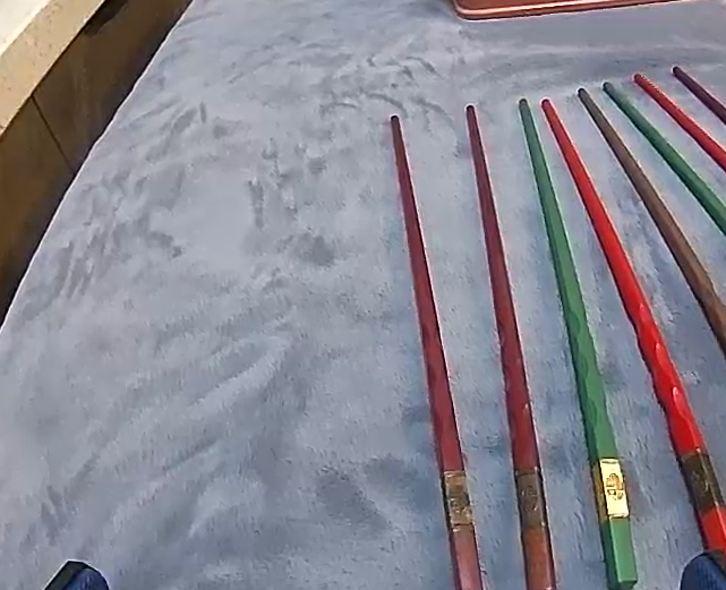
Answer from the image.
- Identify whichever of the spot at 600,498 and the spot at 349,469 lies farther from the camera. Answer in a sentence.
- The farther one is the spot at 349,469.
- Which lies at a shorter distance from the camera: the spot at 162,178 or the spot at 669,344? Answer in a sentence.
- Pretty sure it's the spot at 669,344.
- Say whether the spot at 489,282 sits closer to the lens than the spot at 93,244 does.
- yes
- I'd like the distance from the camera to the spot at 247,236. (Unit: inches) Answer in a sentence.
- It's about 12.3 inches away.
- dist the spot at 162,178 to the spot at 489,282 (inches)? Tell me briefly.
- approx 7.7 inches
